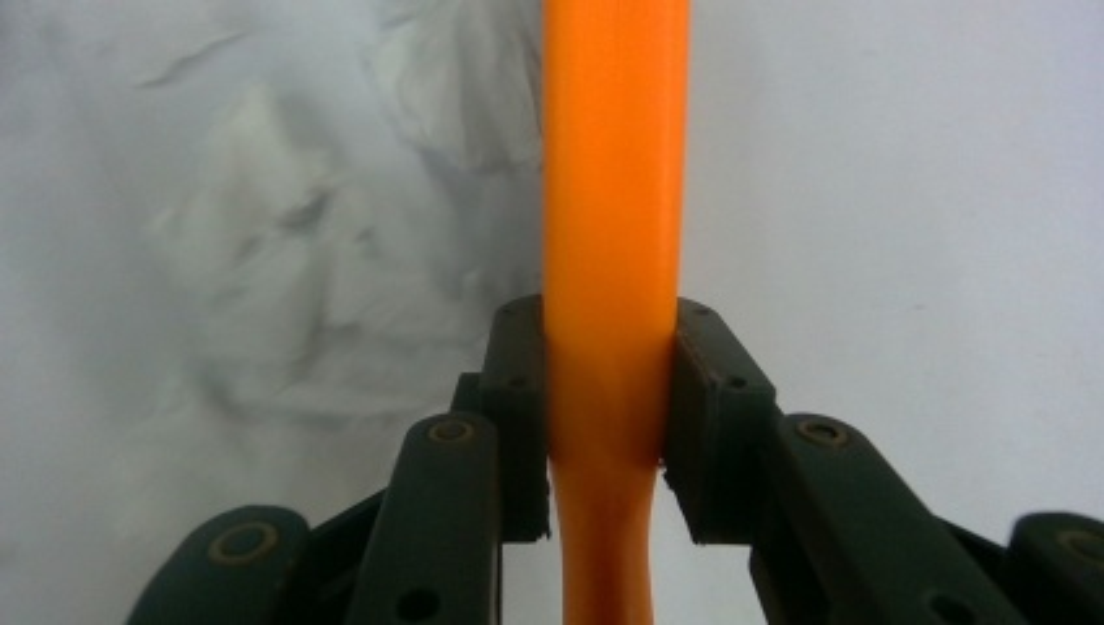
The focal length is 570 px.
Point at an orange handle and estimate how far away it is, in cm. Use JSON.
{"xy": [615, 40], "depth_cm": 7.9}
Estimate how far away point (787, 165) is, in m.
0.167
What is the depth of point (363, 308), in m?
0.142
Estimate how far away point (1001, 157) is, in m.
0.182
